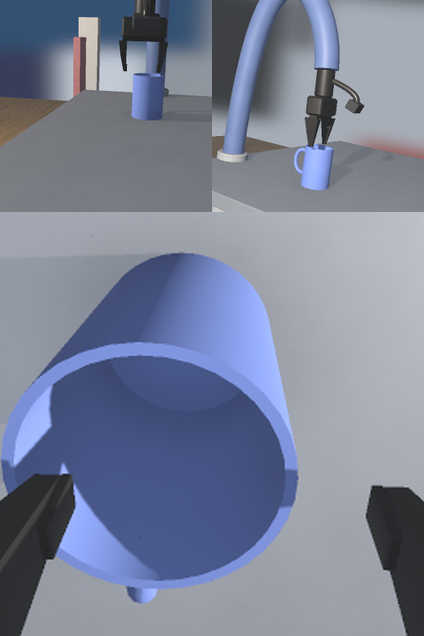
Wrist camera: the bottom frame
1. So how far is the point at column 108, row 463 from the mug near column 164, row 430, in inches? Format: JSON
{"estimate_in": 1.5}
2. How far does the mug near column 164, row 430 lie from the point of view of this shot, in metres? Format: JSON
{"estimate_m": 0.206}
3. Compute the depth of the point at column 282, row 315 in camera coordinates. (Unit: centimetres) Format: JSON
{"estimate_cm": 20.2}
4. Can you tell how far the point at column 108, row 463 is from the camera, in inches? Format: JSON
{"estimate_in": 6.8}
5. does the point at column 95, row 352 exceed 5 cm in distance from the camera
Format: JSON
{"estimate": true}
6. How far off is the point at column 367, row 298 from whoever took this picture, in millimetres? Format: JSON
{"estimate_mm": 197}
